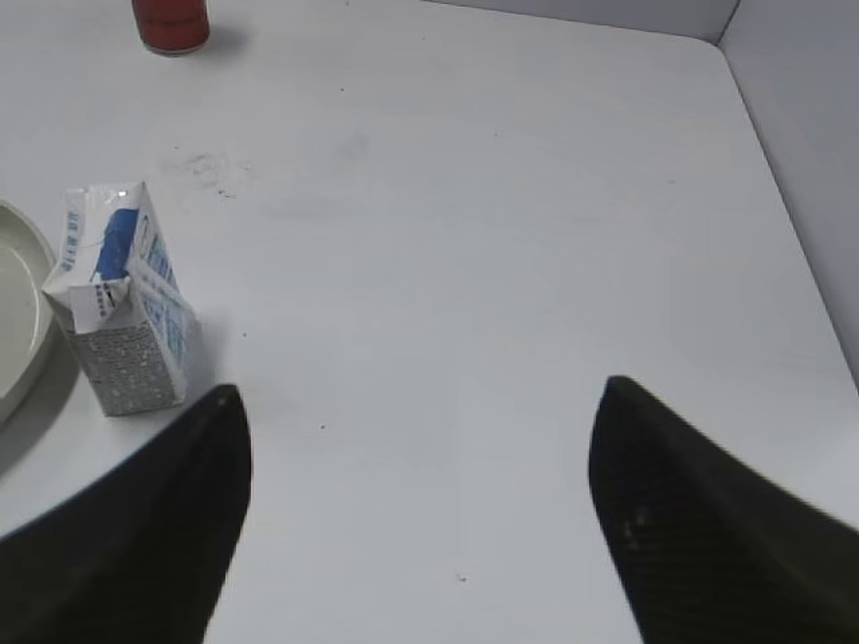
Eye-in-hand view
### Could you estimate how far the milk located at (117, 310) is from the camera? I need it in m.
0.290 m

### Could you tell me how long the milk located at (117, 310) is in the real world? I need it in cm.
11.9 cm

